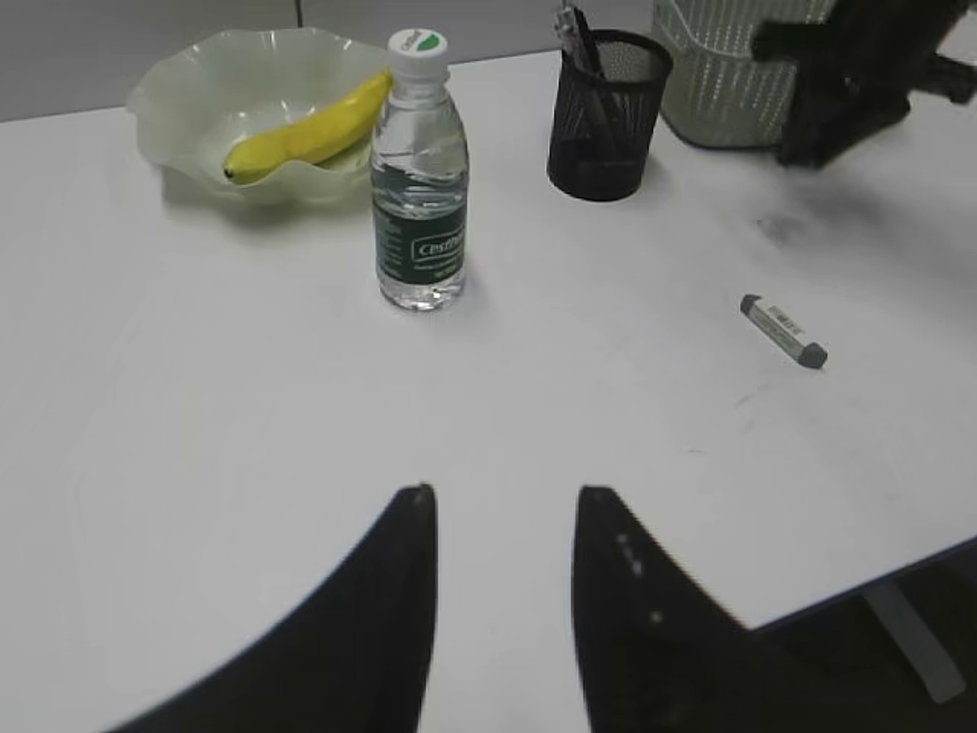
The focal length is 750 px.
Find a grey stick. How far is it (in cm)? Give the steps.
Location: (782, 330)
Edge pixels: (744, 296), (822, 367)
Size in the image = sqrt((822 - 744)^2 + (367 - 296)^2) = 105 px
Physical size ≈ 6.7 cm
Distance from the camera = focal length * physical size / size in the image = 750 * 6.7 / 105 = 47.9 cm
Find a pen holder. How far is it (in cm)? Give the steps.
Location: (606, 129)
Edge pixels: (583, 197), (624, 33)
Size in the image = sqrt((624 - 583)^2 + (197 - 33)^2) = 169 px
Physical size ≈ 12.5 cm
Distance from the camera = focal length * physical size / size in the image = 750 * 12.5 / 169 = 55.5 cm
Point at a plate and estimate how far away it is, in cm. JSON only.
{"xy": [185, 84], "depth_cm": 59.2}
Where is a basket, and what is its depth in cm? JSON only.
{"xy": [710, 84], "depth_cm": 60.0}
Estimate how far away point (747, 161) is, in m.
0.642
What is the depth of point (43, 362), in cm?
45.0
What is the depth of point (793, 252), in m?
0.563
